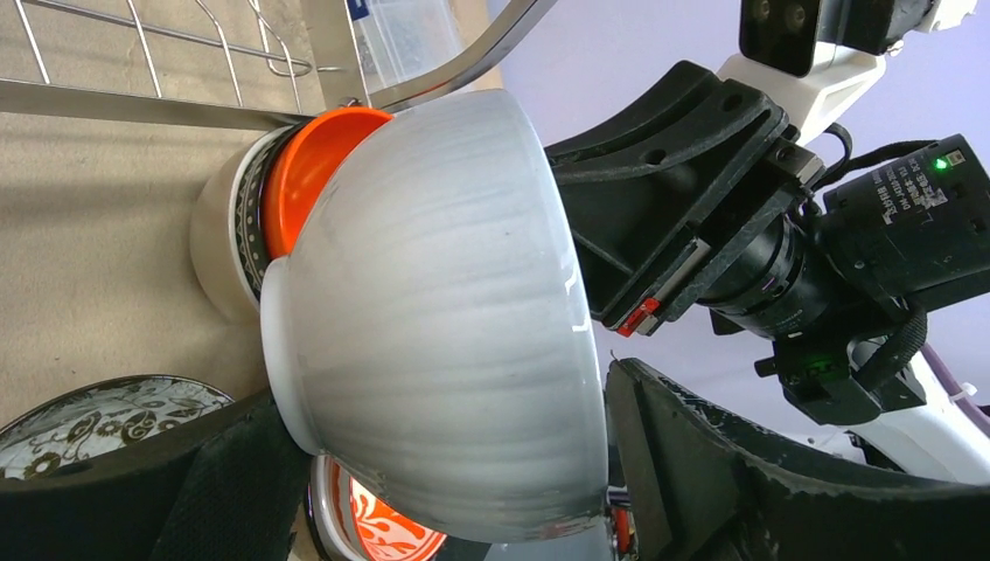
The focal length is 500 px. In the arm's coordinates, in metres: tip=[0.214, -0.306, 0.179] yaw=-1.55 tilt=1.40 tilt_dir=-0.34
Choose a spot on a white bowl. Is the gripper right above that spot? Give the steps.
White bowl: at (443, 304)
Going straight down, the gripper lands at: (212, 391)
Error right in the picture ≈ -0.055 m, after correcting for the viewing angle (in raw pixels, the point is right of the landing spot)
Error up in the picture ≈ 0.002 m
Picture right, in the arm's axes = (cos(yaw), sin(yaw)) = (cos(-1.55), sin(-1.55)) = (0.021, -1.000)
Picture up, in the arm's axes = (-sin(yaw), cos(yaw)) = (1.000, 0.021)
Move = error right · picture right + error up · picture up = -0.055 · (0.021, -1.000) + 0.002 · (1.000, 0.021) = (0.001, 0.055) m
Target = tip + move = (0.214, -0.306) + (0.001, 0.055) = (0.215, -0.251) m
Length of the move = √(0.001² + 0.055²) = 0.055 m
Lined up (within 0.02 m)? 0.055 ≥ 0.02, so no
